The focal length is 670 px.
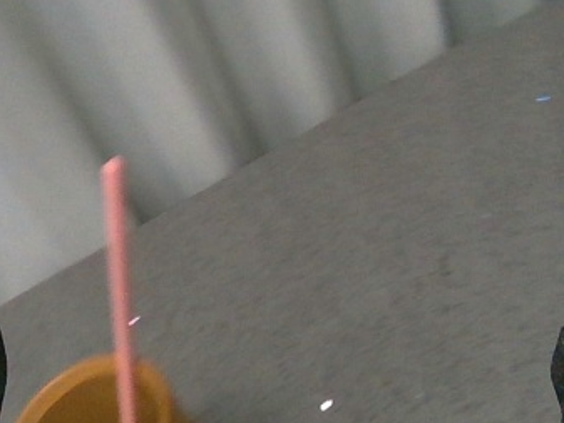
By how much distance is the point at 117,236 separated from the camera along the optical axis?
0.900 feet

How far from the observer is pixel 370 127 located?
58.6 centimetres

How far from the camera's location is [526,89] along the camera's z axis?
1.832ft

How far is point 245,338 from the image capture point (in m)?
0.460

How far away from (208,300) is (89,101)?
0.208 meters

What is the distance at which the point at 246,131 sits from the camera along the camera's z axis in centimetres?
66.6

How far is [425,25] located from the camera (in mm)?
650

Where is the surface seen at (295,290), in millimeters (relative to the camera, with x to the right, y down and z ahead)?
(8, 56, 477)

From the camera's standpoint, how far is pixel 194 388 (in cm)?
44.0

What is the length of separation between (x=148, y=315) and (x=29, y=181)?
15.1cm

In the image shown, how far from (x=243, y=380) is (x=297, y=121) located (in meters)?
0.304

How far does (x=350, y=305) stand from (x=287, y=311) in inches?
1.74

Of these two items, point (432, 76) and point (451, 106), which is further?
point (432, 76)

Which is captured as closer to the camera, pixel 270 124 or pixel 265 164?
pixel 265 164

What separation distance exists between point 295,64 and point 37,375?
13.74 inches

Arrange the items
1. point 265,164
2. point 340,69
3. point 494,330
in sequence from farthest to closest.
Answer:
point 340,69
point 265,164
point 494,330

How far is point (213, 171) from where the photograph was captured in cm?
62.4

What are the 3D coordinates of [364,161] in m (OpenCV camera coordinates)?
(0.066, -0.041, 0.556)

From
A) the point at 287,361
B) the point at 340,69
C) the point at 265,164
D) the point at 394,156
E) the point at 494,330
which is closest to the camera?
the point at 494,330

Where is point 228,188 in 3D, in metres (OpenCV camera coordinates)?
(-0.048, -0.021, 0.587)

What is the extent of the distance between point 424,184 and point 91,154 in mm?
277

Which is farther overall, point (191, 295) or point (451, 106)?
point (451, 106)

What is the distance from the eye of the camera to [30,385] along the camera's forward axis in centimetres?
48.9
